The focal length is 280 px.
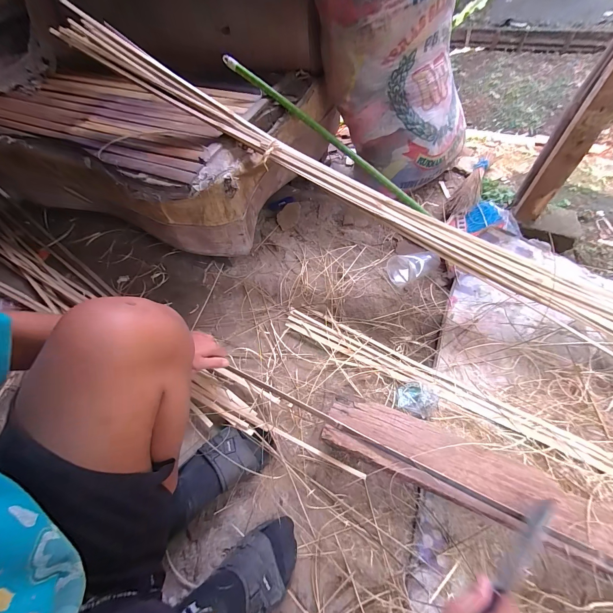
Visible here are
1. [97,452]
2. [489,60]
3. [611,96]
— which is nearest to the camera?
[97,452]

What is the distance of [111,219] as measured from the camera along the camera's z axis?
1025mm

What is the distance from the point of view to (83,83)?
0.937m

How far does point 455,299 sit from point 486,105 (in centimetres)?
164.4

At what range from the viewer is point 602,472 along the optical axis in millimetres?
577

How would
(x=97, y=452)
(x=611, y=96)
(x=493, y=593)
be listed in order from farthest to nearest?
(x=611, y=96) > (x=493, y=593) > (x=97, y=452)

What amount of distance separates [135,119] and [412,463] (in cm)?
109.1

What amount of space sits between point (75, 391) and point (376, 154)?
3.165 ft

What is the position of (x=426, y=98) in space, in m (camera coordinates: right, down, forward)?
(0.340, -0.592, 0.803)

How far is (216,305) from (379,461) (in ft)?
1.917

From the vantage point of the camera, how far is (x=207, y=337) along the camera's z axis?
2.038 feet

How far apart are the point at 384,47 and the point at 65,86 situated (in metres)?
1.027

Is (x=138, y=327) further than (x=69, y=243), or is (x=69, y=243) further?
(x=69, y=243)

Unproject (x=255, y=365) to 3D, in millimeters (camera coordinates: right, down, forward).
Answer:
(-132, 153, 737)

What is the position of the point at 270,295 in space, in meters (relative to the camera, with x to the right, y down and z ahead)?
(-0.111, -0.033, 0.856)

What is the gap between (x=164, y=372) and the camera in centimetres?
30.1

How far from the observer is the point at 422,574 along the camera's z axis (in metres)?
0.497

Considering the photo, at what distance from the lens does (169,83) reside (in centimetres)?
62.7

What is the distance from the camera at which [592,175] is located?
1.191 meters

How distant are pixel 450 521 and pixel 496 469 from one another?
0.138m

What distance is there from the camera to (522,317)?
80.7cm

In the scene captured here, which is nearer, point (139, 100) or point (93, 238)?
point (139, 100)

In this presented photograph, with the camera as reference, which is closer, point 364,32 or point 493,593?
point 493,593
